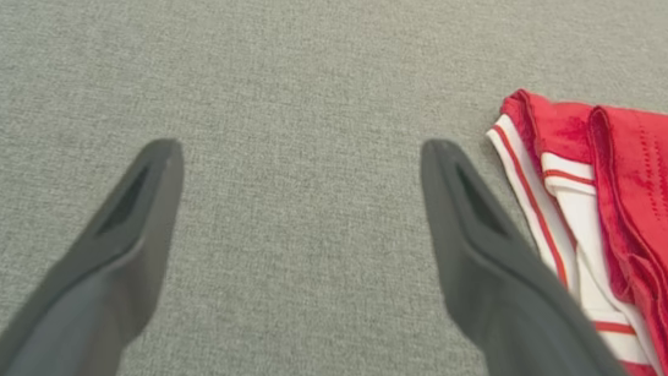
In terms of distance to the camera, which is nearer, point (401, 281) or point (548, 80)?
point (401, 281)

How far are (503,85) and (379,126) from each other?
0.083 metres

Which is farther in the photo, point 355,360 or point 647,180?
point 647,180

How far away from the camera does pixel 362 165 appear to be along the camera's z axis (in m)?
0.256

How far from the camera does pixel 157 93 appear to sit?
256 mm

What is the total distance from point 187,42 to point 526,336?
248 millimetres

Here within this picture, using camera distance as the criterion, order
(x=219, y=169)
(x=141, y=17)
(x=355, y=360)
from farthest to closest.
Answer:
(x=141, y=17), (x=219, y=169), (x=355, y=360)

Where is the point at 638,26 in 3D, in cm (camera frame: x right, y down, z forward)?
(20.3, -10.9, 40.6)

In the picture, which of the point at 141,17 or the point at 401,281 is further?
the point at 141,17

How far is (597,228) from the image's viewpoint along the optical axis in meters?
0.244

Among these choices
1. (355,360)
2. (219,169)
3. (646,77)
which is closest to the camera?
(355,360)

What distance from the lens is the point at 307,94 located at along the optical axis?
0.906ft

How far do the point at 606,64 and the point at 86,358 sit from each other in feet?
1.160

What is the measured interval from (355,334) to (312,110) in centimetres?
10.5

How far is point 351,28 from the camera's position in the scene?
1.053 ft

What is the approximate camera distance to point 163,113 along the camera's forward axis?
0.817 ft

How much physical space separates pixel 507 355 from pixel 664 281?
0.570ft

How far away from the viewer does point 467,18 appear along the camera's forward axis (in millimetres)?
357

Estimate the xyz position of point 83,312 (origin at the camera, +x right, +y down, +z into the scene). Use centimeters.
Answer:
(-3.0, 1.5, 7.1)

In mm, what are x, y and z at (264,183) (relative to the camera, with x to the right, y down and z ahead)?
(-28, -2, 238)

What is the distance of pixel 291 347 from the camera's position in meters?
0.203

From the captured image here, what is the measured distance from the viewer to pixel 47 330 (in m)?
0.068

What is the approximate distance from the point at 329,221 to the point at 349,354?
0.051 metres
